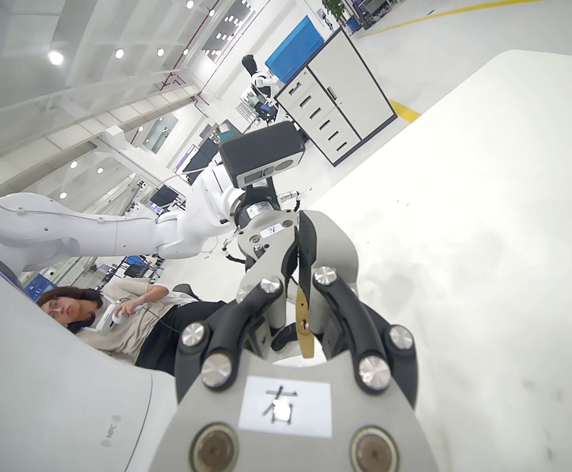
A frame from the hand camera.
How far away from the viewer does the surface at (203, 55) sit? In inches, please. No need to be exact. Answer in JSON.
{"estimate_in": 221}
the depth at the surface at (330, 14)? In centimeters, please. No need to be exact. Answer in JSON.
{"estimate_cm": 480}
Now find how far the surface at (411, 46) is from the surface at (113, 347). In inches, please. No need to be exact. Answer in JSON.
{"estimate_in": 170}
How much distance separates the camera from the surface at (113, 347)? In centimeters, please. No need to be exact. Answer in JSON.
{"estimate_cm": 107}
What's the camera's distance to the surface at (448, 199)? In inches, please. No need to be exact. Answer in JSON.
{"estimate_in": 12}
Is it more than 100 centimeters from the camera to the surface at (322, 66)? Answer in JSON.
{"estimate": true}
